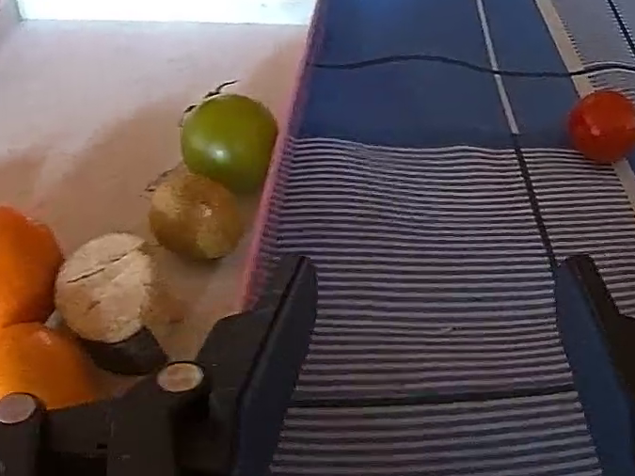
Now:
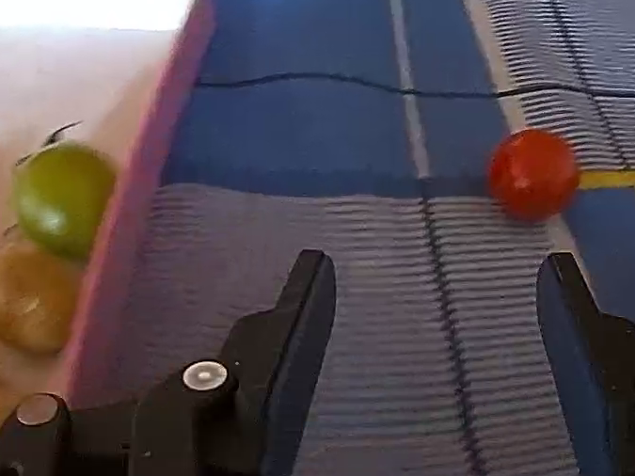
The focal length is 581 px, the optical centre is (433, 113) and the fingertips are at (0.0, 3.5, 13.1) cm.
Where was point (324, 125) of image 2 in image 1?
[428, 95]
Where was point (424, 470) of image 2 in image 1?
[532, 341]
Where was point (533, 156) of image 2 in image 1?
[604, 110]
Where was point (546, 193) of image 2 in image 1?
[616, 141]
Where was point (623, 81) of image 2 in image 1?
out of view
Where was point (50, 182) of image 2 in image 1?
[216, 124]
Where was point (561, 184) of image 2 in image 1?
[627, 134]
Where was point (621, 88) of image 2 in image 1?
out of view
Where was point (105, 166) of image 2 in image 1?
[268, 112]
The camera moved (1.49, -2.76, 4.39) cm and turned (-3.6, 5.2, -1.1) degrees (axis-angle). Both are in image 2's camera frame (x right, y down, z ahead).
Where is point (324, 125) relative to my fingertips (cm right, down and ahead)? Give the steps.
Match in image 1: (428, 95)
Lens distortion: small
Without the rotation = (428, 95) rotated by (3.6, -5.2, 1.1) degrees = (376, 58)
Parallax in y = 58 - 125 = -67 px
Pixels from centre = 58 - 113 = -55 px
Depth = (focal length * move down - pixels from centre * move ahead) / parallax = (581 * (-2.76) - (-55) * 4.39) / (-67) = (-1603.56 - (-241.45)) / (-67) = -1362.11 / (-67) = 20.3 cm
Right of the camera = (x - centre x) * depth / focal length = (324 - 433) * 20.3 / 581 = -3.8 cm
Down from the camera = (y - centre y) * depth / focal length = (125 - 113) * 20.3 / 581 = 0.4 cm
Offset = (right, down, depth) - fingertips = (-3.8, 0.4, 20.3) - (0.0, 3.5, 13.1) = (-3.8, -3.1, 7.2) cm
Between the fingers? no
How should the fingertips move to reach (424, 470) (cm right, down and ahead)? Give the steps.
Match in image 1: (532, 341)
Lens distortion: too large to triangulate
Depth ~ 11.7 cm
Right of the camera ~ -0.2 cm
Down from the camera ~ 8.3 cm
Offset = (right, down, depth) - fingertips = (-0.2, 8.3, 11.7) - (0.0, 3.5, 13.1) = (-0.2, 4.8, -1.4) cm
Between the fingers? no
